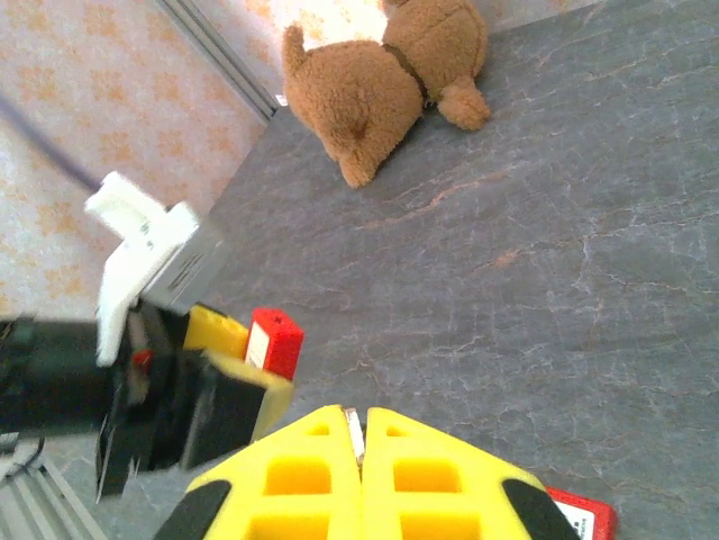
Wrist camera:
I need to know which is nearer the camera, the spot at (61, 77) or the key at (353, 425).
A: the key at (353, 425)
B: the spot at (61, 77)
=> A
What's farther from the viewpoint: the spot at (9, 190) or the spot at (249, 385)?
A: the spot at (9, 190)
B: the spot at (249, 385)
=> A
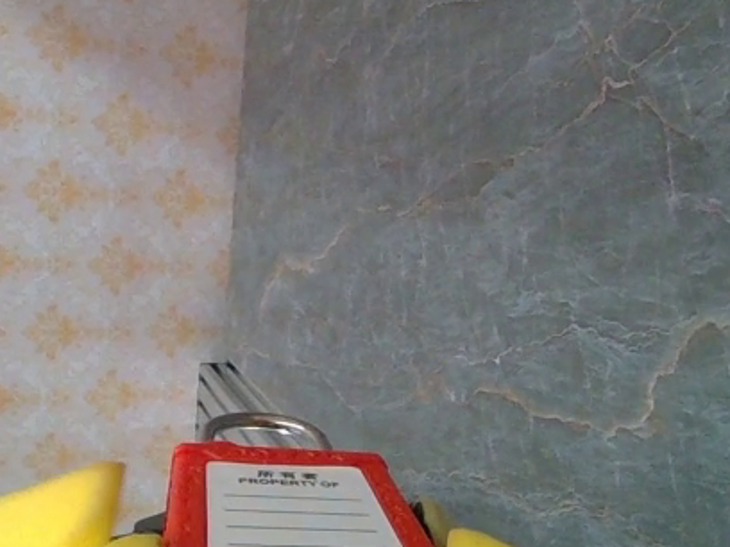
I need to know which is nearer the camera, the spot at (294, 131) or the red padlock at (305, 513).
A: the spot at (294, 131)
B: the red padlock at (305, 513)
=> B
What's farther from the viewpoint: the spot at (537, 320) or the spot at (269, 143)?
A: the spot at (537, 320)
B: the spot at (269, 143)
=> B
